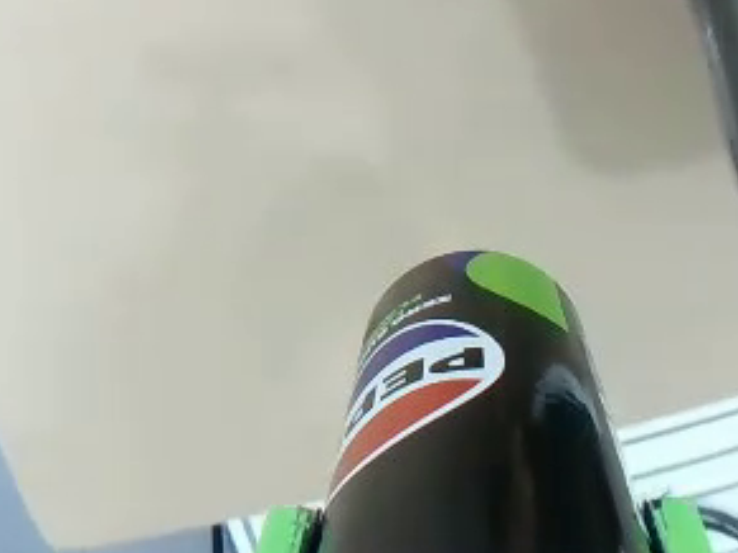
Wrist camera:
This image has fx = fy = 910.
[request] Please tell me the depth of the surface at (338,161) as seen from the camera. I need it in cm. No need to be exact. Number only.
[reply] 48
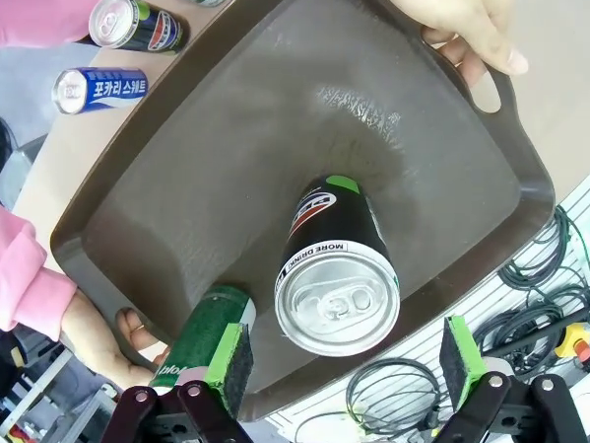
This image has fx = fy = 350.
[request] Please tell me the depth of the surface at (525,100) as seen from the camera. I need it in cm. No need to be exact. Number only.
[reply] 37
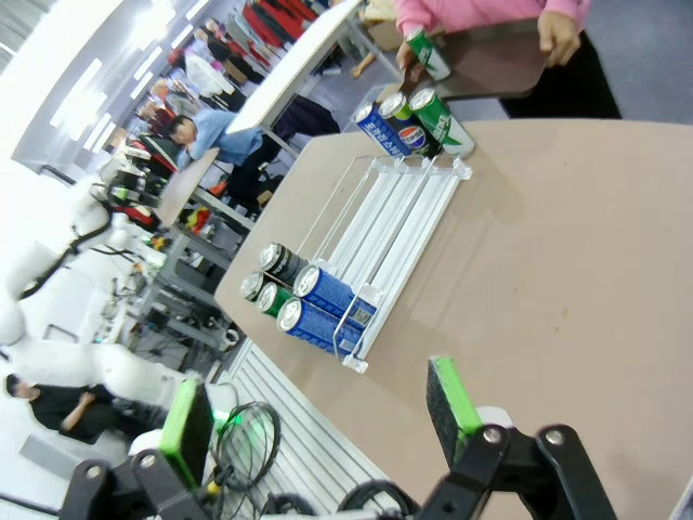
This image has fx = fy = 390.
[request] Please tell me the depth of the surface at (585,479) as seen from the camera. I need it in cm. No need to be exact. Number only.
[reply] 7
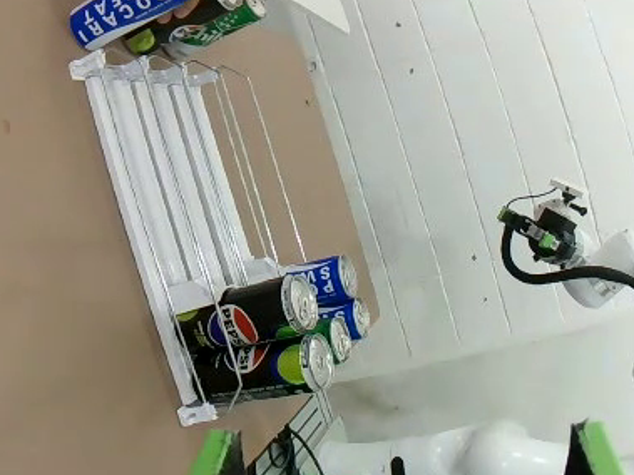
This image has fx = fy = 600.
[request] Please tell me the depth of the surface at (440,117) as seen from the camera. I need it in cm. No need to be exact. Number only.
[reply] 195
